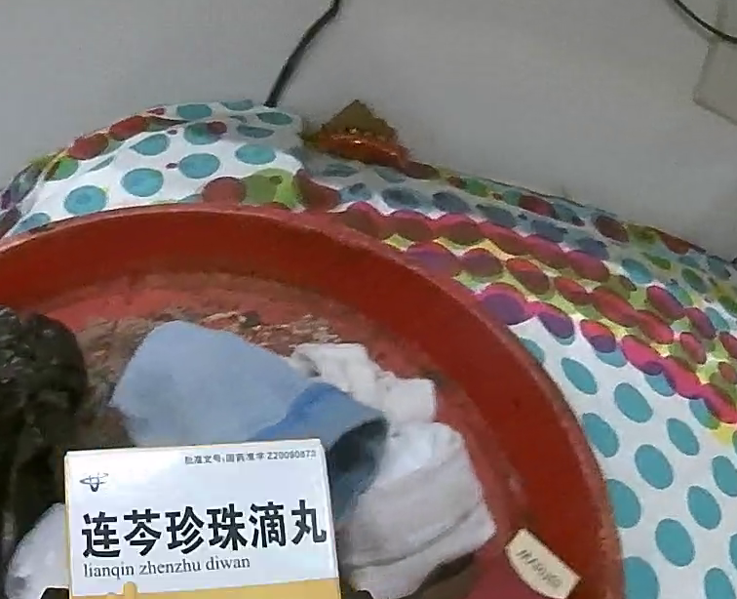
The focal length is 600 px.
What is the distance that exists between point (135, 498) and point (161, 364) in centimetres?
10.7

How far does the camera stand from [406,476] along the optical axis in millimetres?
186

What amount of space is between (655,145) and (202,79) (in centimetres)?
33.4

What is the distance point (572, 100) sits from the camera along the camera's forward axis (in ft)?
1.310

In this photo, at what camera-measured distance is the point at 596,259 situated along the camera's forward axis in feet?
1.289

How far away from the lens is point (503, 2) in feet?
1.191

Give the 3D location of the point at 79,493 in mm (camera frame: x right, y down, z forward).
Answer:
(-52, 34, 96)

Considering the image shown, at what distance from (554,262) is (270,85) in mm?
230

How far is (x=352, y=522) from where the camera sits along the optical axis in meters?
0.180

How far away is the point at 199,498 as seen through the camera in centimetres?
10.3

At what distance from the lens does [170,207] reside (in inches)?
11.28

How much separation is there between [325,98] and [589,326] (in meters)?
0.237

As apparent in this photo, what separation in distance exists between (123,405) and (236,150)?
210 mm

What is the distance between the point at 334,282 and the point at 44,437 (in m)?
0.165

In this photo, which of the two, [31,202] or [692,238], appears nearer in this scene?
[31,202]

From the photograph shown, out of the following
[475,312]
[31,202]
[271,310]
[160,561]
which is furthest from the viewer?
[31,202]

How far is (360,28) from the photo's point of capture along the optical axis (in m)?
0.389

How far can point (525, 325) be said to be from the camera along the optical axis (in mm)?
321

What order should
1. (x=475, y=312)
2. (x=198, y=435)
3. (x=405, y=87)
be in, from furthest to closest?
1. (x=405, y=87)
2. (x=475, y=312)
3. (x=198, y=435)

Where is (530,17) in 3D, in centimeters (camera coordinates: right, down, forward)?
(11.8, -19.3, 36.7)

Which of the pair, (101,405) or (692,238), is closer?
(101,405)

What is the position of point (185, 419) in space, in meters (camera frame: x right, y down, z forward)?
(-0.058, 0.038, 0.183)

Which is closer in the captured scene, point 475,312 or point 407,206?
point 475,312
